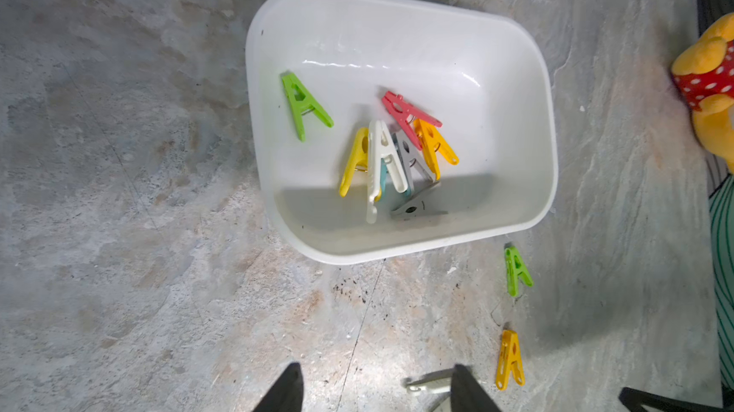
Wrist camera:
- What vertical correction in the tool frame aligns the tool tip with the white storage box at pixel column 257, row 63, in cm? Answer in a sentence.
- Shift 8.6 centimetres up.
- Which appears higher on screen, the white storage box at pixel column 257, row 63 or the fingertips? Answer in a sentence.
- In the photo, the white storage box at pixel column 257, row 63 appears higher than the fingertips.
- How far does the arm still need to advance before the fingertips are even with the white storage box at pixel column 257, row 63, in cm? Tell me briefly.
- 12.6 centimetres forward.
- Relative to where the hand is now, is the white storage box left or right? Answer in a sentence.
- Pretty sure it's left.
